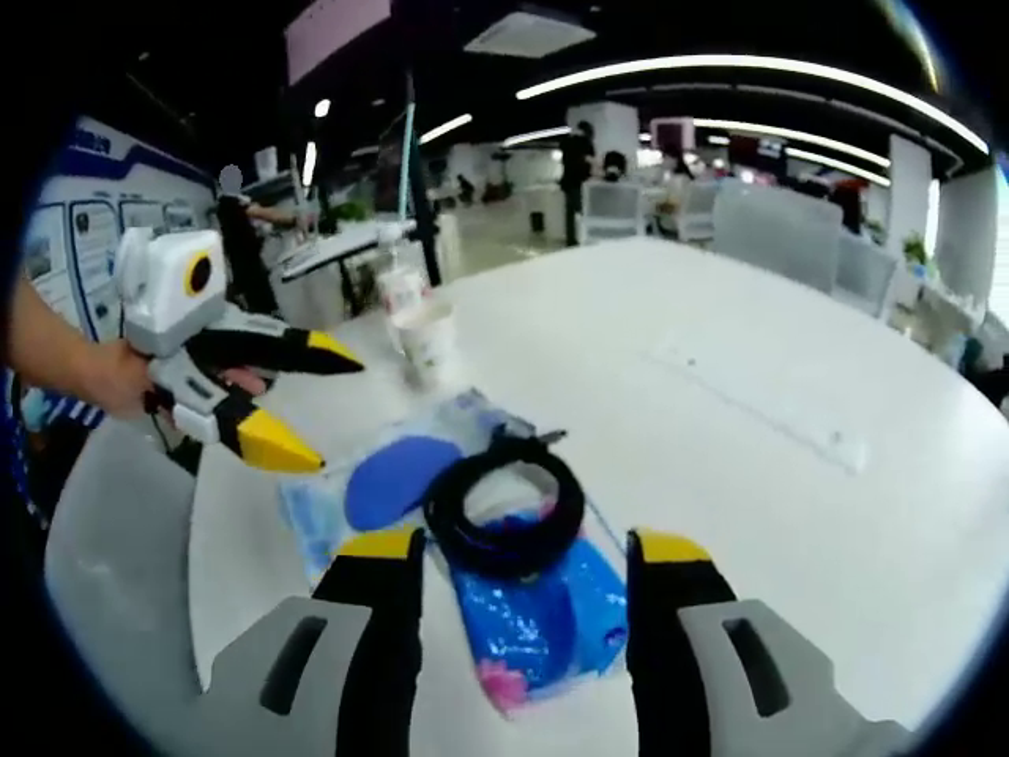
**Camera-to-cup seen at (426, 327) range, in centimeters? Number only.**
31.6

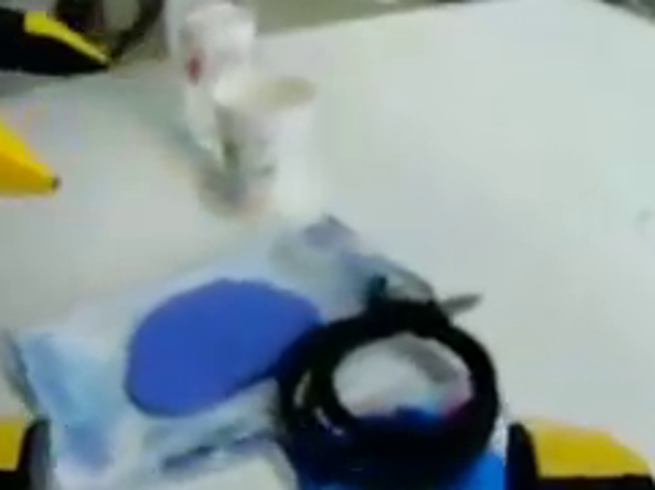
**Camera-to-paper cup seen at (286, 183) range, in centimeters? Number only.**
40.2

